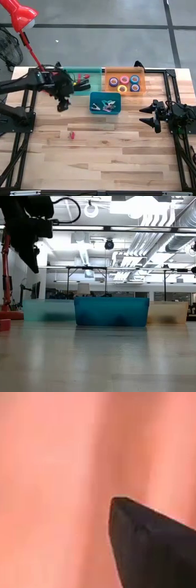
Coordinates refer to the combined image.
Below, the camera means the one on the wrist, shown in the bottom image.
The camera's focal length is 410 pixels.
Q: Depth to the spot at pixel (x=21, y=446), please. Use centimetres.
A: 24.3
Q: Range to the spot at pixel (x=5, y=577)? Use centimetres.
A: 24.5
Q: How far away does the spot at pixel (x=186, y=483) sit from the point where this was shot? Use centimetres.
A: 27.7
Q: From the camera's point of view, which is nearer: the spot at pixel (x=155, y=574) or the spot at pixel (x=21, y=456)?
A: spot at pixel (x=155, y=574)
